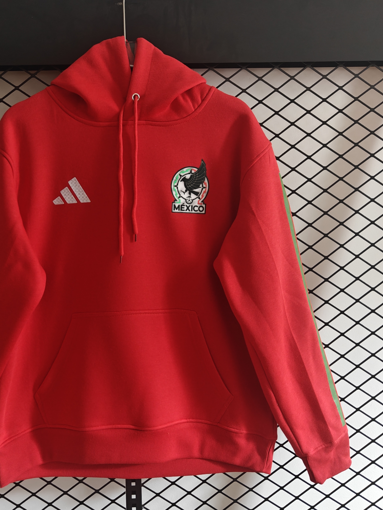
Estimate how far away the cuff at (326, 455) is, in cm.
81.5
